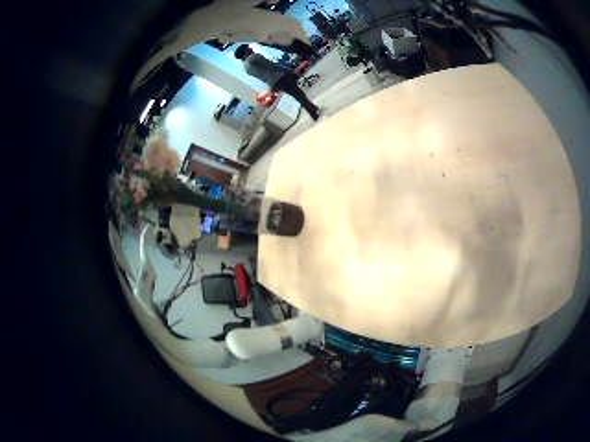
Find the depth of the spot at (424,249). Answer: 0.247 m.
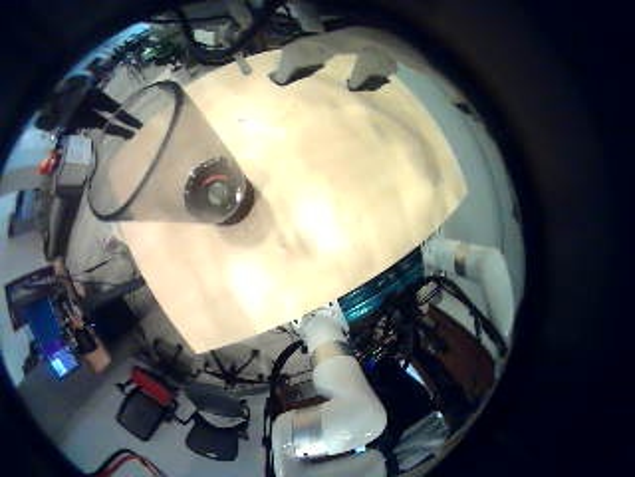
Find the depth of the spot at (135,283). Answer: 0.880 m.
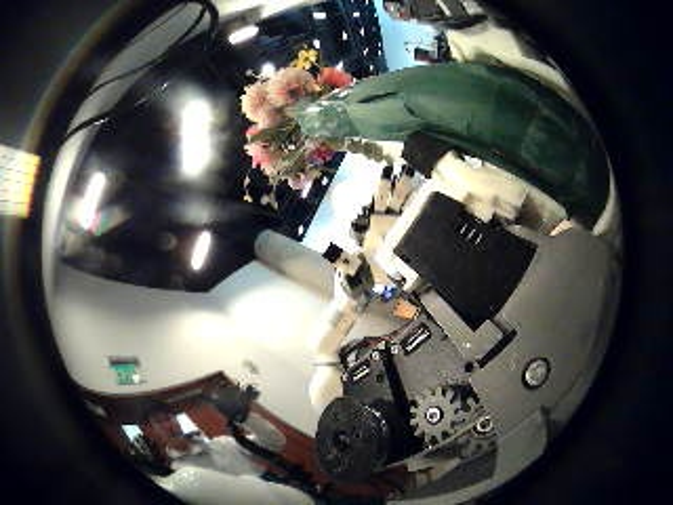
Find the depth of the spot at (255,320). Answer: 1.968 m.
